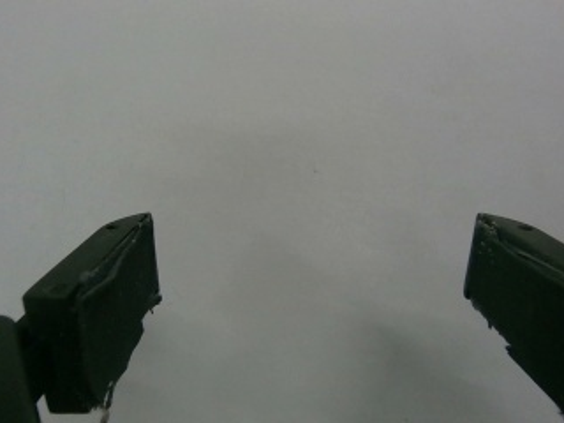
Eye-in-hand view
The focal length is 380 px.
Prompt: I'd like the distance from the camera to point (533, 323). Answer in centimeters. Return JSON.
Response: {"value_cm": 7}

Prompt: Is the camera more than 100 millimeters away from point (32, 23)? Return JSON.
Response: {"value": true}

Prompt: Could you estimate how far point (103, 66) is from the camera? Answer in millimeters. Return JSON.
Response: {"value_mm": 188}

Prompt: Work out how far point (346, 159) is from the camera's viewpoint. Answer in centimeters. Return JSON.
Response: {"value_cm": 16}

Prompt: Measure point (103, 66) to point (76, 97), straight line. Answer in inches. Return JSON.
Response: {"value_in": 1}

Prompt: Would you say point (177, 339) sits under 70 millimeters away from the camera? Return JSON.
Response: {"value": false}

